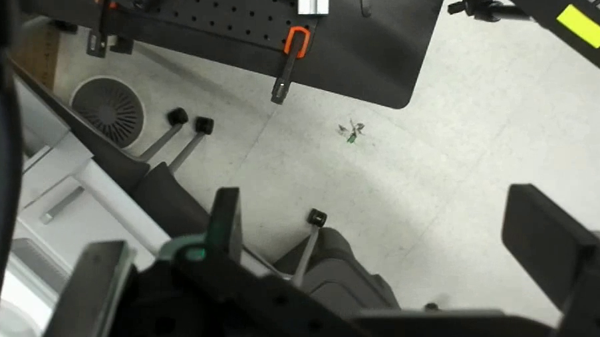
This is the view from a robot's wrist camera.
Looking through the camera, point (392, 225) is about 1.6m away.
The distance between the lens and point (32, 288) is 0.7m.
Point (32, 288) and point (292, 243) are 1.0m apart.
Measured point to point, point (33, 54) and point (392, 225) are 1.2m apart.
